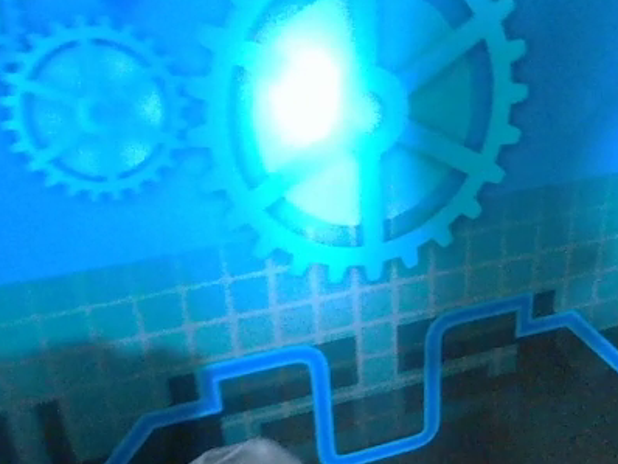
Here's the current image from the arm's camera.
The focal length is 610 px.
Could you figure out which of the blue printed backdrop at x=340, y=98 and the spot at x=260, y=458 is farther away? The blue printed backdrop at x=340, y=98
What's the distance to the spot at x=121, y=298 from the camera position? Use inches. Around 18.6 inches
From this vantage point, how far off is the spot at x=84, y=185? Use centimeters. Around 43.8 centimeters
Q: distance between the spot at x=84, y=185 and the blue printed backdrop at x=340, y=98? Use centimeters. Around 20.4 centimeters
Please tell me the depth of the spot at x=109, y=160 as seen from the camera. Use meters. Around 0.439 meters
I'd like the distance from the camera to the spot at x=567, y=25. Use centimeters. Around 52.0 centimeters
